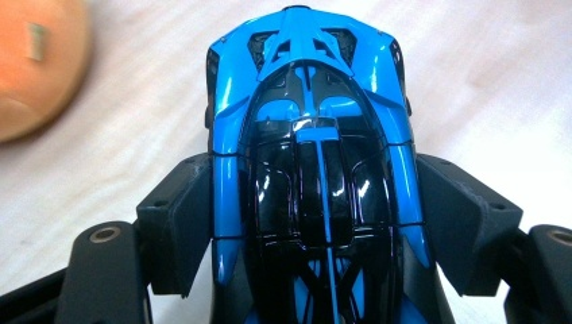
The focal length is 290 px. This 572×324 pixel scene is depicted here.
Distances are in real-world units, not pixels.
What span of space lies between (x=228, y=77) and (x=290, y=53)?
2.1 centimetres

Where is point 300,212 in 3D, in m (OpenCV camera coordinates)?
(0.004, 0.013, 0.075)

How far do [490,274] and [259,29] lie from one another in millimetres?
93

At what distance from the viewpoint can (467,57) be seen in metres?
0.174

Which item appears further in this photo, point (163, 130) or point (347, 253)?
point (163, 130)

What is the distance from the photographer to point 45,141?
0.631ft

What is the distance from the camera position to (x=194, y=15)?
21.9cm

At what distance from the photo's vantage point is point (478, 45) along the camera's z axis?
0.176m

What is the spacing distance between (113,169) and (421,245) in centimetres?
17.3

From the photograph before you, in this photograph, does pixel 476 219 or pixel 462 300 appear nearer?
pixel 476 219

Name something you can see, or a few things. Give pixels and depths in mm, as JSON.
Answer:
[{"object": "car", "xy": [313, 150], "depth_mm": 78}]

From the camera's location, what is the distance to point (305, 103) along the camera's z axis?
0.280 feet

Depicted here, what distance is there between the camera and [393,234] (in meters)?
0.076

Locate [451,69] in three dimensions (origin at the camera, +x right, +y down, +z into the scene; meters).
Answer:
(0.098, -0.055, 0.172)

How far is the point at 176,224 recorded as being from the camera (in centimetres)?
6.3

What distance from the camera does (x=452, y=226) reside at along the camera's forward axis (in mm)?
72

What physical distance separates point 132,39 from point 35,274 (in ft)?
0.544
